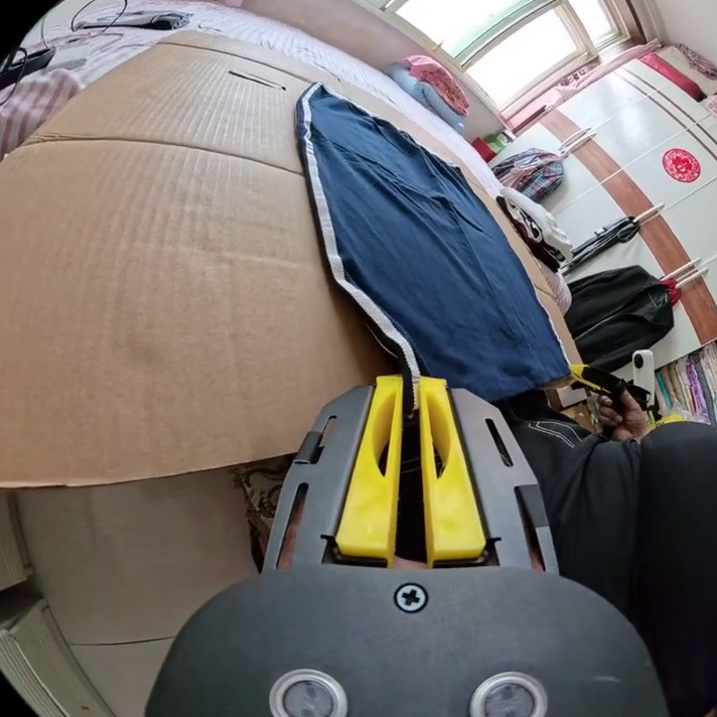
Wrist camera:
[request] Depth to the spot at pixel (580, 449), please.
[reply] 30.6 cm
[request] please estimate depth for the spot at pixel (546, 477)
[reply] 28.6 cm
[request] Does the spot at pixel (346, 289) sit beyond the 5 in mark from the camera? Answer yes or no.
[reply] yes
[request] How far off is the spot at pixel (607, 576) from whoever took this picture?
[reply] 15.8 cm
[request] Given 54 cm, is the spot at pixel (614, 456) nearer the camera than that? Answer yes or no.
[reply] yes
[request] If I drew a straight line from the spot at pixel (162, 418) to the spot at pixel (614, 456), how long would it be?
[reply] 48.5 cm
